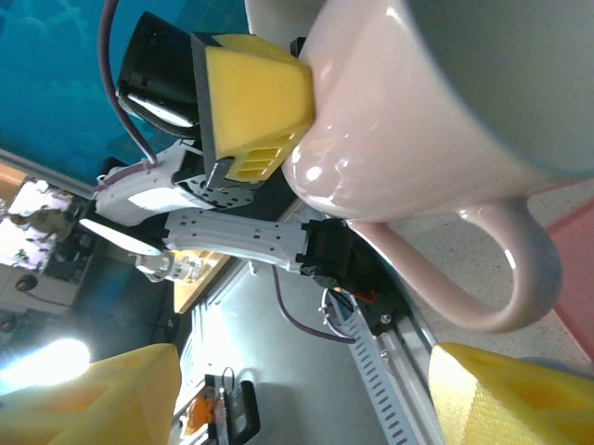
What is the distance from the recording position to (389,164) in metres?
0.088

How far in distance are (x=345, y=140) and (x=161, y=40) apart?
0.571 ft

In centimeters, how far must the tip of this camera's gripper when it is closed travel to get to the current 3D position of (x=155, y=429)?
3.7

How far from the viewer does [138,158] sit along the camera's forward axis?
0.702m

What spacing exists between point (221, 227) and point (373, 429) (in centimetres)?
34.7

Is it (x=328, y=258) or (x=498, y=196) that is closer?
(x=498, y=196)

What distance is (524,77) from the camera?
0.072m

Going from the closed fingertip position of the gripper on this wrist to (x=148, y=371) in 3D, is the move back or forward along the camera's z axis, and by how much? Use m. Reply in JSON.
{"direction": "back", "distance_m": 0.019}

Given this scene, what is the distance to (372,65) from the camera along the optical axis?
0.076 meters

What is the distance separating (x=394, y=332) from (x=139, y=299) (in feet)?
10.098

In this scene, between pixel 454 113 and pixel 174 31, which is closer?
pixel 454 113

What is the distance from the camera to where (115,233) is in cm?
45.7

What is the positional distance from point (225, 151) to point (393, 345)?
476mm

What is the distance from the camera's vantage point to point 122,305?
3072mm

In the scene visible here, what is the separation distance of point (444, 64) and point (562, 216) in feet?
1.454

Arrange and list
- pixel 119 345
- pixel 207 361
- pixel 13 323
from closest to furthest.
pixel 207 361 → pixel 13 323 → pixel 119 345

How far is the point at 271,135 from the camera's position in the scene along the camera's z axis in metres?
0.105

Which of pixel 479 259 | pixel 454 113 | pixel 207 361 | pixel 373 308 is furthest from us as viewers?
pixel 207 361

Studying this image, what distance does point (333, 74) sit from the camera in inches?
3.52

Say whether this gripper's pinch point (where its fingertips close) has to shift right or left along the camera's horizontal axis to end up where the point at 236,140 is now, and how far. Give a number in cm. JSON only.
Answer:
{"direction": "left", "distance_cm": 2.0}

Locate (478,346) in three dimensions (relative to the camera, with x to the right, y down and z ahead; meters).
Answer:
(0.214, 0.143, 0.429)

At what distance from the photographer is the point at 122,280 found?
10.170 ft

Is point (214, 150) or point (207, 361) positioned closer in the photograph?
point (214, 150)

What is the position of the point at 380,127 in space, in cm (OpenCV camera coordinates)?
(1.9, -2.2, 8.2)

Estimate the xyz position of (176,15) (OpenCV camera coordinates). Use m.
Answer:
(-0.189, -0.328, 0.558)

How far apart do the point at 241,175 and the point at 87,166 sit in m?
0.680

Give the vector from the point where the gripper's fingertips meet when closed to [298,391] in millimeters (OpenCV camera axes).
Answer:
(-1, 252, 532)
